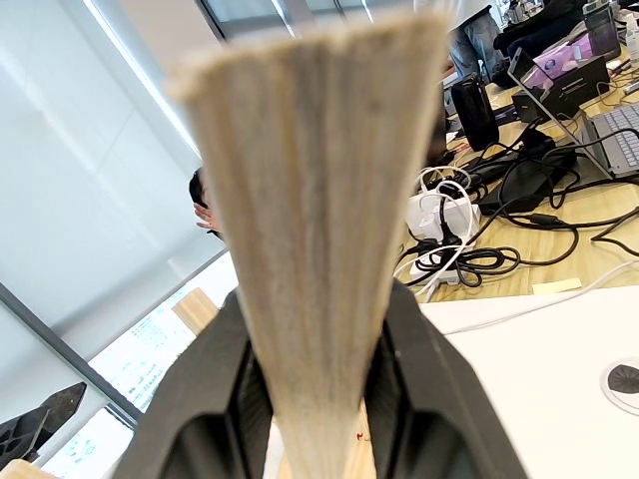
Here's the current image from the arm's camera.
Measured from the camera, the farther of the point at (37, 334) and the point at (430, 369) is the point at (37, 334).
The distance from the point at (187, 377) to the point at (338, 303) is 33mm.
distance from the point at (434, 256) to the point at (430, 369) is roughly 481mm
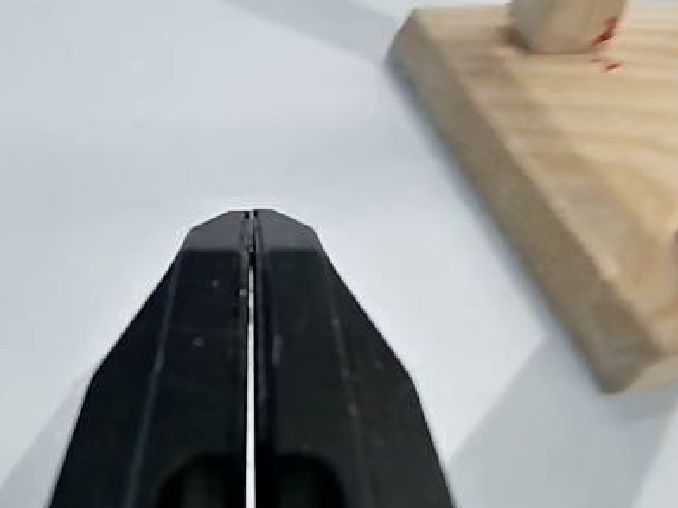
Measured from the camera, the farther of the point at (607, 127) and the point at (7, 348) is the point at (607, 127).
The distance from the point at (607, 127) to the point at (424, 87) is 63mm.
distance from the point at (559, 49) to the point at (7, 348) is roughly 214mm
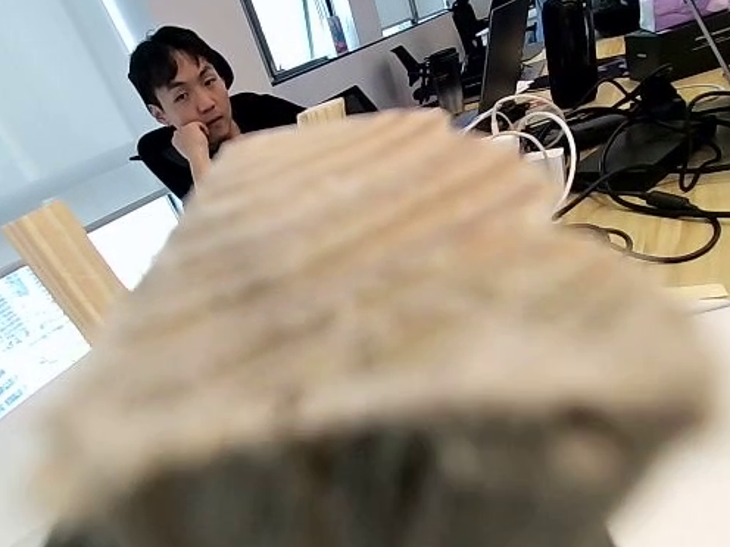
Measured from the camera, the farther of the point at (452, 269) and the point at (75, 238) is the point at (75, 238).
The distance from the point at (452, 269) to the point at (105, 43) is 1973mm.
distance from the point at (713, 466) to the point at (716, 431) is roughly 24mm
